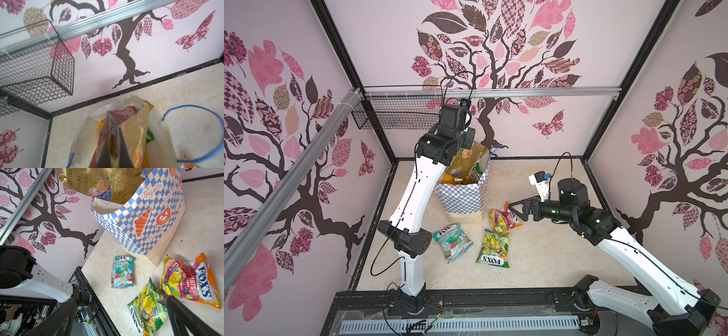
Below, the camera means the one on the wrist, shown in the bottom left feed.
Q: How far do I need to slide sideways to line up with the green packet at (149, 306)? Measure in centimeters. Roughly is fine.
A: My estimate is 9 cm to the right.
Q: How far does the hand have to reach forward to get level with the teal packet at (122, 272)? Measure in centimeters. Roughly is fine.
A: Looks like 27 cm.
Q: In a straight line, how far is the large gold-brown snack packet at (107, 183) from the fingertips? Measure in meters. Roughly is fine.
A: approx 0.24 m
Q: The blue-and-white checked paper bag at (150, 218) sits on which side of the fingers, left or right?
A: Easy: right.
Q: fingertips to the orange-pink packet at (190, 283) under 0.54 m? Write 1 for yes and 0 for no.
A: 1
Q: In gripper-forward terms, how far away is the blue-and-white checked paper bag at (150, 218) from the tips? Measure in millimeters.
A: Looks like 190 mm.
